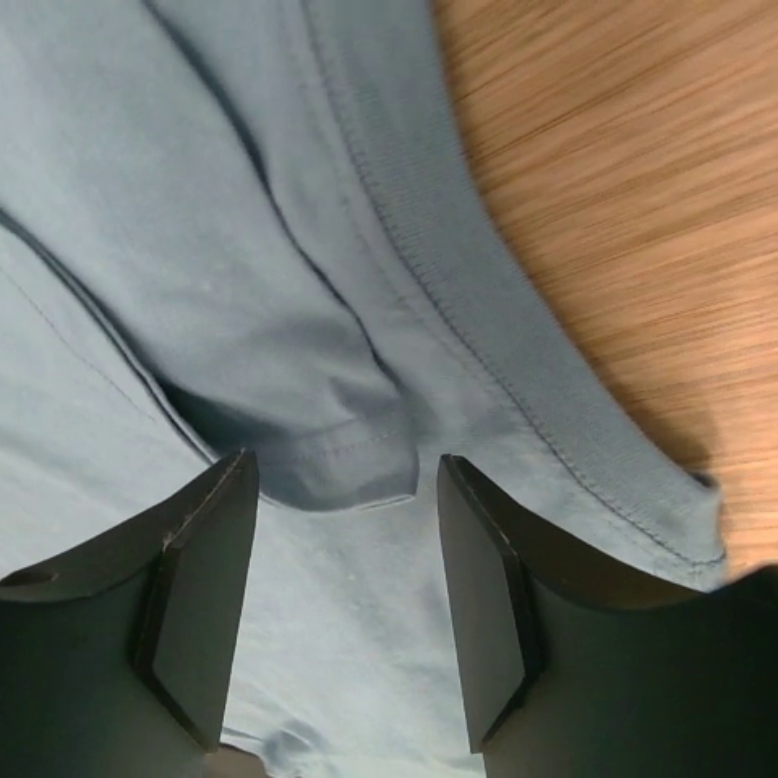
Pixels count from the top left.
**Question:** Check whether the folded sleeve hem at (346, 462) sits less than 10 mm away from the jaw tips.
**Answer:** no

